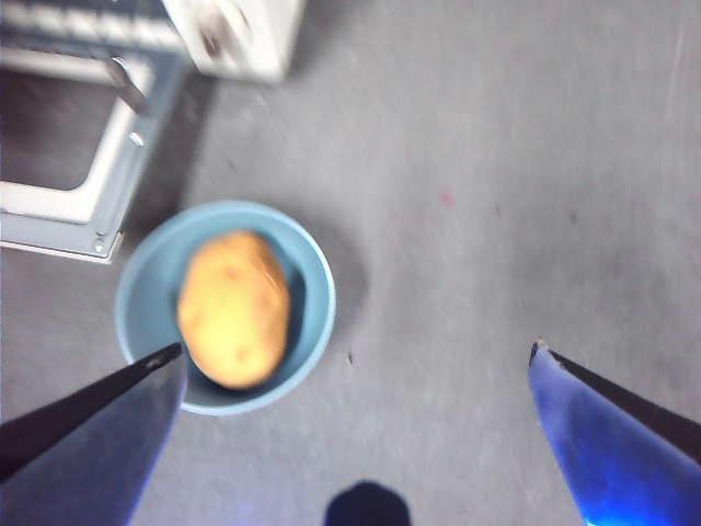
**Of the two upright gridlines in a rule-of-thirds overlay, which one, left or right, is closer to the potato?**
left

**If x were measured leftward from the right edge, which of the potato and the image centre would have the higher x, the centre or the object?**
the object

